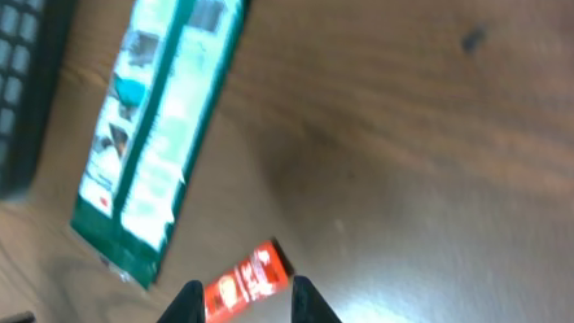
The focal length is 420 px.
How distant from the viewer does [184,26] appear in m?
0.370

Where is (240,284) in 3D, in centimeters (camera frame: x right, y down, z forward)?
(-3.7, 9.7, 33.0)

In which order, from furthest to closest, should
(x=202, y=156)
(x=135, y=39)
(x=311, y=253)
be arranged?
(x=135, y=39), (x=202, y=156), (x=311, y=253)

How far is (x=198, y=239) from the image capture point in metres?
0.357

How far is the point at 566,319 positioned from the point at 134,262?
12.82 inches

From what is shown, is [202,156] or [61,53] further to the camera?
[61,53]

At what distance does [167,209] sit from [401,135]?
0.205 m

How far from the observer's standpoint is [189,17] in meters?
0.368

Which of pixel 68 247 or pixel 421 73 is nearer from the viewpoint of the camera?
pixel 421 73

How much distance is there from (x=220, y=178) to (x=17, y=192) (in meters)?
0.304

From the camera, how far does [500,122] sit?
0.847ft

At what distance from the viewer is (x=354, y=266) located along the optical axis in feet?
0.952

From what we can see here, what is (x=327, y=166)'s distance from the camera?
0.306 meters

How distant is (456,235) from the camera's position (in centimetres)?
26.3

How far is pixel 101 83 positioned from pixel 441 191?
1.180 feet

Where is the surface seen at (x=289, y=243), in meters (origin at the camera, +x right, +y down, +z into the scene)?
(0.001, 0.061, 0.315)

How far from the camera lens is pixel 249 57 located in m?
0.350

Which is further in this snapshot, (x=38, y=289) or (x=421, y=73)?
(x=38, y=289)

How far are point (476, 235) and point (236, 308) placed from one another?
0.595 ft

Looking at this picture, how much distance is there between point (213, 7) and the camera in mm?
356

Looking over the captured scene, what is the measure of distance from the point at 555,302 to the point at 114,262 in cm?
34.9

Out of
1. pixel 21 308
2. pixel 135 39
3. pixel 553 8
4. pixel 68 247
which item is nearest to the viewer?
pixel 553 8

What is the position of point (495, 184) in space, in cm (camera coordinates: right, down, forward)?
(11.9, 1.3, 25.6)
